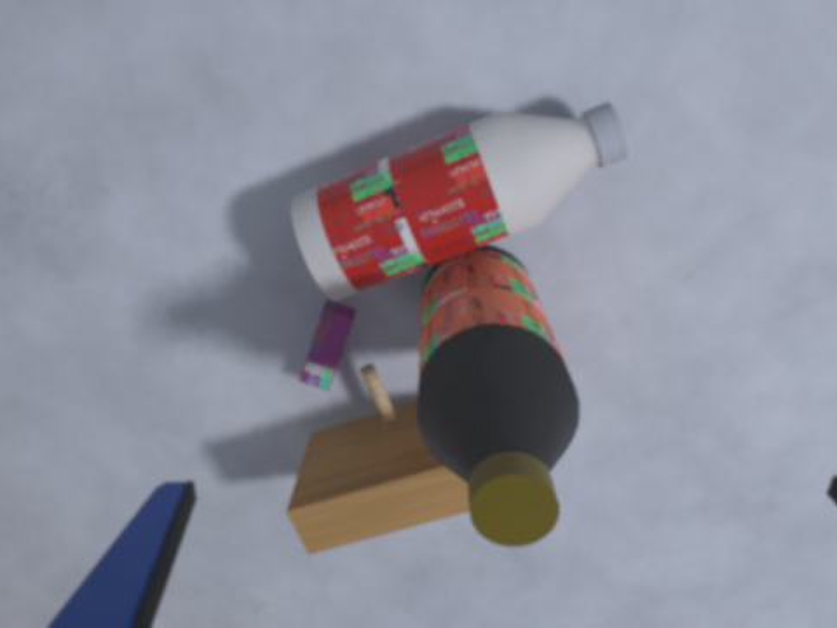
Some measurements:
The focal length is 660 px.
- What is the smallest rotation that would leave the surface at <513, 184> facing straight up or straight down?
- 1 degree.
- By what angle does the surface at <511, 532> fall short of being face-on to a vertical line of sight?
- 0 degrees.
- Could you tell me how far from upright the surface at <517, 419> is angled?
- 28 degrees.
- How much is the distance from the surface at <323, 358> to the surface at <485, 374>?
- 17.4 cm.
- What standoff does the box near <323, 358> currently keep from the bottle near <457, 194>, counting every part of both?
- 1.9 cm.
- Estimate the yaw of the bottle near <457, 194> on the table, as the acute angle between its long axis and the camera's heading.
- 66 degrees.
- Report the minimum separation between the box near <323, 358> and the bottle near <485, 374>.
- 4.1 cm.
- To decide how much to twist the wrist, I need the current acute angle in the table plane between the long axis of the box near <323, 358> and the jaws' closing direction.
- 71 degrees.
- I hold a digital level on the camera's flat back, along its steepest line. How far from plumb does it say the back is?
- 68 degrees.
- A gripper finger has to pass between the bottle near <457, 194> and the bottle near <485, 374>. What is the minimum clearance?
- 0.6 cm.
